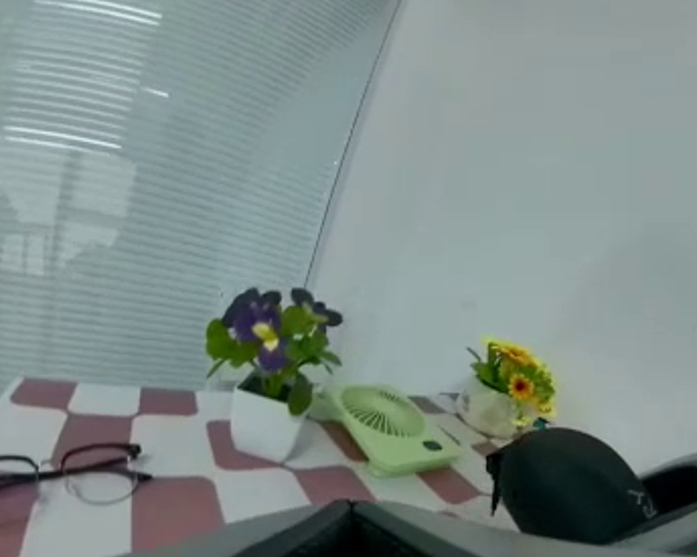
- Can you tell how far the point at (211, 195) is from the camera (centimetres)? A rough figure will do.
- Approximately 69 cm
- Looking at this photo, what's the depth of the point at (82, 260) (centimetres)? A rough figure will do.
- Approximately 56 cm
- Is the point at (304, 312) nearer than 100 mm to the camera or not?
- Nope
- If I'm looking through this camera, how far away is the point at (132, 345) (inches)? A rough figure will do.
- Approximately 25 in
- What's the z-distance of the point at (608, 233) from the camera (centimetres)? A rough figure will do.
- Approximately 50 cm
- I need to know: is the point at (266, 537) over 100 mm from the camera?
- Nope
